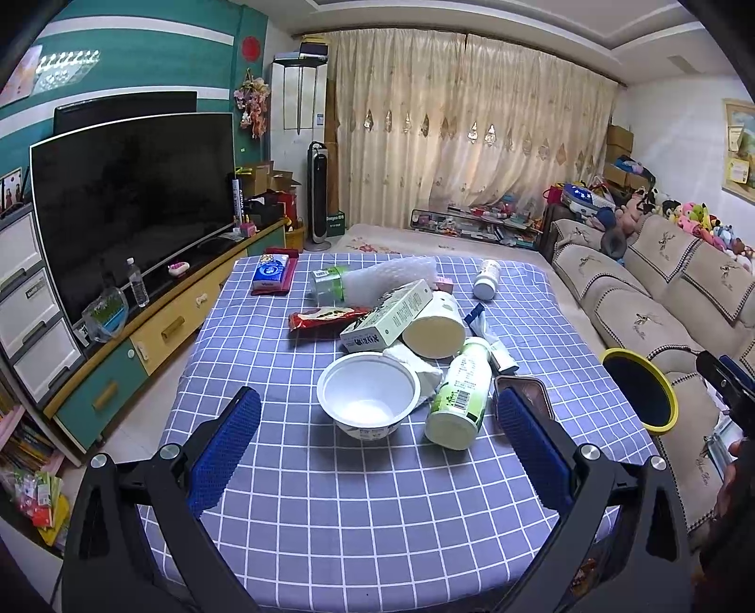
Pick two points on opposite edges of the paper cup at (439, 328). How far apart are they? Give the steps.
Physical span ≈ 6.6 cm
Edges: (419, 313), (461, 345)
Span in the image = √((461 − 419)² + (345 − 313)²) = 53 px
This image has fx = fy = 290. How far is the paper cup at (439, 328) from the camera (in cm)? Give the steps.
Distance = focal length × physical span / span in the image = 290 × 6.6 / 53 = 36.1 cm
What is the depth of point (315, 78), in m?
1.893
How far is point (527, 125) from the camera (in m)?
2.085
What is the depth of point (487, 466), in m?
0.236
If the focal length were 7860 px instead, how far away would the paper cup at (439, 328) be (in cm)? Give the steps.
Distance = focal length × physical span / span in the image = 7860 × 6.6 / 53 = 978.8 cm
